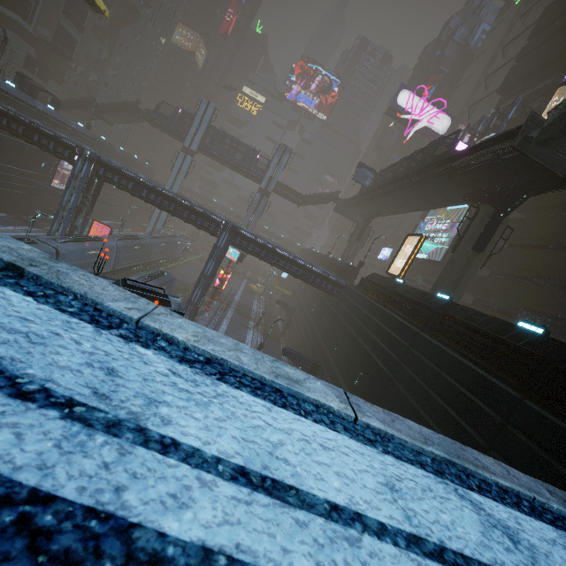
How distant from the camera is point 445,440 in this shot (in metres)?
1.83

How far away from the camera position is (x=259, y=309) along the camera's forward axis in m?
50.8

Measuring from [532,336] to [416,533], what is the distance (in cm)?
1260

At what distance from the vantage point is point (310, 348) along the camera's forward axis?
95.7 feet

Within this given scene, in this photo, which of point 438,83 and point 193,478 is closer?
point 193,478

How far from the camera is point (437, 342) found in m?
13.2

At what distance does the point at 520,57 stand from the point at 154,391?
58.9 metres

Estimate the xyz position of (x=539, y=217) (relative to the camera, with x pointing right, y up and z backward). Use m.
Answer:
(21.82, 5.52, -24.03)

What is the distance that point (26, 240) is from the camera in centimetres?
1848

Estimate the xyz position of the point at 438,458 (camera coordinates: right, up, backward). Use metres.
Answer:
(0.88, -1.00, -1.61)

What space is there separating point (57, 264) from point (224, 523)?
1.49 m

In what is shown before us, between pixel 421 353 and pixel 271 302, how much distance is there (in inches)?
1875

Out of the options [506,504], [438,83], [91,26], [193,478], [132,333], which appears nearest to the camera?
[193,478]

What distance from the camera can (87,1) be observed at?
97.8ft

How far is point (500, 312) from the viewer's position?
81.9 ft

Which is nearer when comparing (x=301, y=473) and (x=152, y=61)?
(x=301, y=473)

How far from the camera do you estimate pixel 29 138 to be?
24609 millimetres

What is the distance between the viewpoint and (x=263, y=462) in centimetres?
94

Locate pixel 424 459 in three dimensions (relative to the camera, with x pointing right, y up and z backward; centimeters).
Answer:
(78, -97, -156)

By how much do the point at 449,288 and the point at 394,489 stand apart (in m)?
21.7

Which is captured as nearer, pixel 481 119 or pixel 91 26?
pixel 481 119

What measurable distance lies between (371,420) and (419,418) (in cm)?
1270

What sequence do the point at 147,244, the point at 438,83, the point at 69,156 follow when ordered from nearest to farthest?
the point at 69,156 → the point at 147,244 → the point at 438,83
